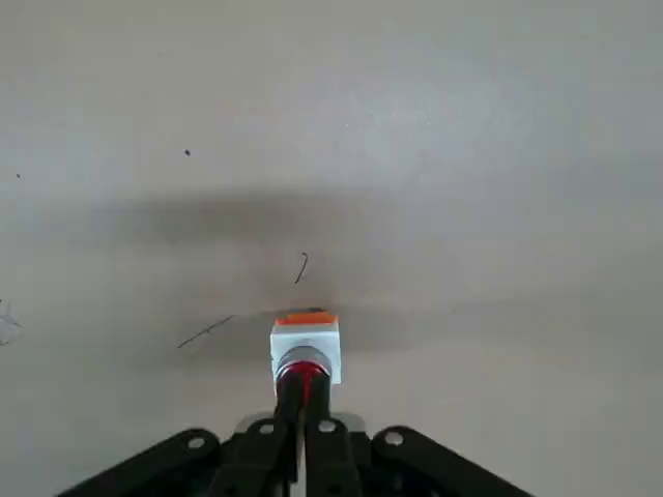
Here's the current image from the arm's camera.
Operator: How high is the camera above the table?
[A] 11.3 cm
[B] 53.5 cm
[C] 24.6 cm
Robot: [C] 24.6 cm
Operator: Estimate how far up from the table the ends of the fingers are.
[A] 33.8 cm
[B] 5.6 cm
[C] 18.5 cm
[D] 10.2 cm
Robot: [D] 10.2 cm
